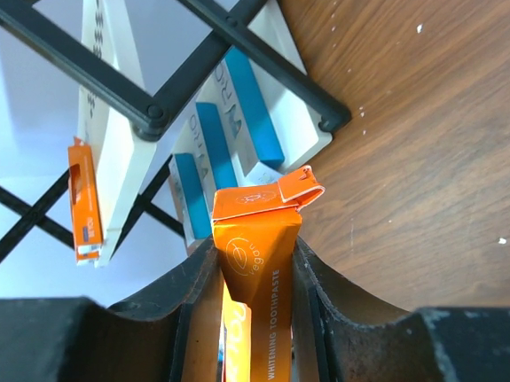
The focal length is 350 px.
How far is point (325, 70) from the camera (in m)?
0.408
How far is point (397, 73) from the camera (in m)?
0.330
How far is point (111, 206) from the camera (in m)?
0.418
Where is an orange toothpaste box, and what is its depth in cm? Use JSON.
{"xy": [86, 221], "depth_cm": 50.1}
